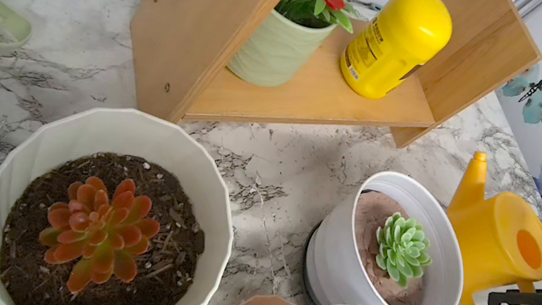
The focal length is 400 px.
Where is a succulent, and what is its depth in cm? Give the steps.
Pixel: (101, 231)
Endpoints: (87, 178), (109, 277)
Span in pixels = sqrt((109 - 87)^2 + (277 - 178)^2) = 101 px
Actual span ≈ 5.9 cm
Depth = focal length * actual span / span in pixels = 400 * 5.9 / 101 = 23.4 cm
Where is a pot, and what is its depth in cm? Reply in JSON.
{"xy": [128, 131], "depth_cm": 28.0}
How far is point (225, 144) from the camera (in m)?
0.444
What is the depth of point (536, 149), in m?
0.836
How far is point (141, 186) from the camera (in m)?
0.295
